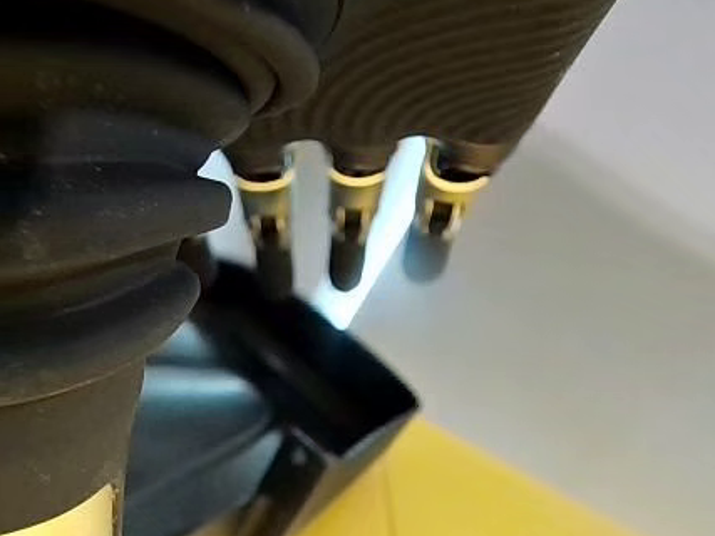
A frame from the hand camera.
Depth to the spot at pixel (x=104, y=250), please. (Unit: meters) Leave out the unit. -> 0.051
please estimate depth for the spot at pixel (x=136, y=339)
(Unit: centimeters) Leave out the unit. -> 5.9
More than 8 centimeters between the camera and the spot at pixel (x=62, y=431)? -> no
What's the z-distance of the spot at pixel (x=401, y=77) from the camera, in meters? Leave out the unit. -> 0.088
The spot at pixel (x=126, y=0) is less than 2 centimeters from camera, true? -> no
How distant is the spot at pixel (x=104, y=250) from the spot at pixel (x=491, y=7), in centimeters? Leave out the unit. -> 6.0
